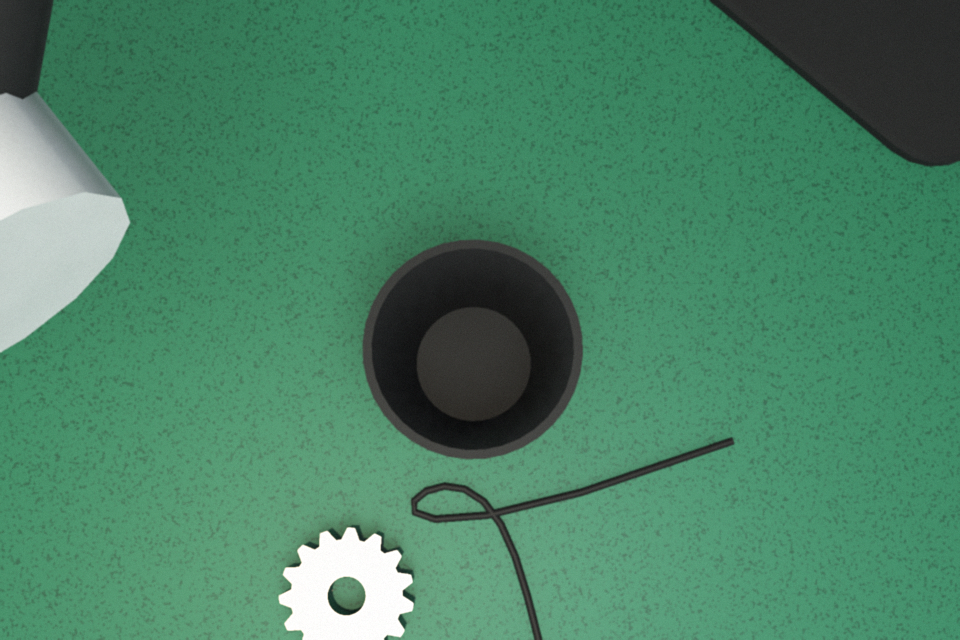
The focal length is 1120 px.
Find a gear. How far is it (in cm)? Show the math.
Pixel: (360, 565)
Edge pixels: (291, 582), (411, 582)
Span in the image = 411 - 291 = 120 px
Physical span ≈ 4.4 cm
Depth = focal length · physical span / span in the image = 1120 · 4.4 / 120 = 41.1 cm
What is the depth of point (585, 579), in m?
0.429
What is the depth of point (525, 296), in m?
0.396
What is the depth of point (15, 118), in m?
0.179
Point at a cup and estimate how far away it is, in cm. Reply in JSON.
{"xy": [472, 349], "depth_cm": 43.5}
